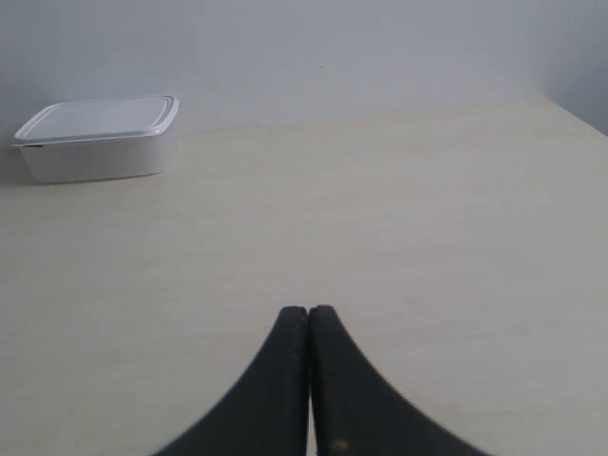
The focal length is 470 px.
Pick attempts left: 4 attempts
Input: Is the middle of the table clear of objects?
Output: Yes, the middle of the table is clear.
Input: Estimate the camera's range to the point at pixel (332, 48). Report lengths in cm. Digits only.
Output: 65.5
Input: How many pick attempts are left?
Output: There are 4 pick attempts left.
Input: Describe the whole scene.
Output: A broad, pale tabletop fills most of the view, with a light grey box-like object near its far left side. The dark tips of a gripper reach in from the bottom centre, and the area behind the table is a plain pale blue-grey.
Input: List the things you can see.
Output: Tabletop, light grey box-like object, dark gripper tips
